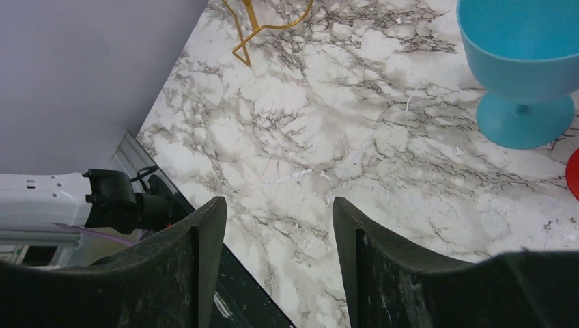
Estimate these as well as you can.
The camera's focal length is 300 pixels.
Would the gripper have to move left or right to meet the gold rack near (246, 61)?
Left.
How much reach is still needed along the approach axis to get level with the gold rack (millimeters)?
393 mm.
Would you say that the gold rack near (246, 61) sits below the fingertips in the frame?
No.
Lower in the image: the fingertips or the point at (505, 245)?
The point at (505, 245).
